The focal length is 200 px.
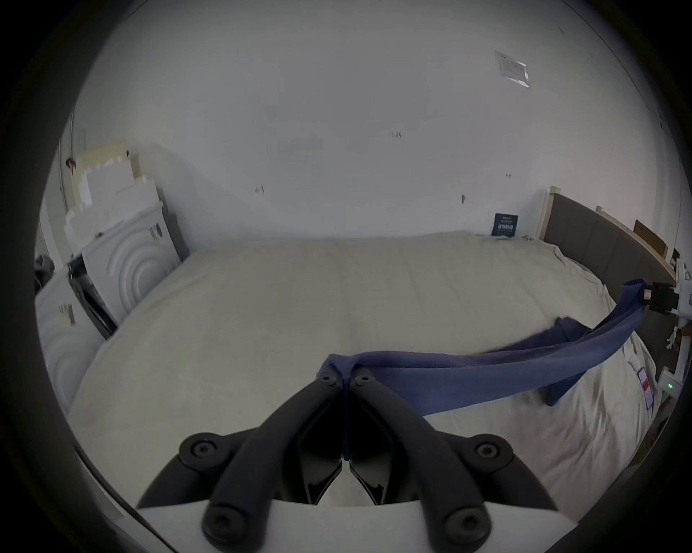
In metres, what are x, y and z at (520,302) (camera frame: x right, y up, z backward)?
(0.517, -0.076, -0.462)

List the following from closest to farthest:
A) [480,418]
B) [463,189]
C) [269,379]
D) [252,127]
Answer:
[480,418] < [269,379] < [252,127] < [463,189]

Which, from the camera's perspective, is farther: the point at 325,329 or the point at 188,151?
the point at 188,151

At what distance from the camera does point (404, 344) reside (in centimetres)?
40.8

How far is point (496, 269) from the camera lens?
0.62 metres

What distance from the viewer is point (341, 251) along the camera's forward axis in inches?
31.66

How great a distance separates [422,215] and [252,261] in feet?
2.58

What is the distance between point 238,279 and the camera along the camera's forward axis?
0.66 m

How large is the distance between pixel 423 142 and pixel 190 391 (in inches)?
44.95

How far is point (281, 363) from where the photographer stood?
38.3 cm

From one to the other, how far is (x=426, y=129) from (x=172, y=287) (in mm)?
1250

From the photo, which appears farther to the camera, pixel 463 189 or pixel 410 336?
pixel 463 189

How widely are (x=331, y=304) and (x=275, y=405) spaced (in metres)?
0.29

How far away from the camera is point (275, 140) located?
73.8cm

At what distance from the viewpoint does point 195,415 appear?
0.865 feet

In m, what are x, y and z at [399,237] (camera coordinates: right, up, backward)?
(0.255, 0.193, -0.961)

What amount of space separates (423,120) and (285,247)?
0.83 metres

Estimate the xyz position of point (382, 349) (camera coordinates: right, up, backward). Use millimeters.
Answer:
(75, -150, -401)

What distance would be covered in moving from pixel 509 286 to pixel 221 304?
0.91 m

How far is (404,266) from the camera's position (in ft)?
2.19

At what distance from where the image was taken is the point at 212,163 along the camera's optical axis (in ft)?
2.54

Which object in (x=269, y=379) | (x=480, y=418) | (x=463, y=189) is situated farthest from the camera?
(x=463, y=189)

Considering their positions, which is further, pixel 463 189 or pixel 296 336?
pixel 463 189
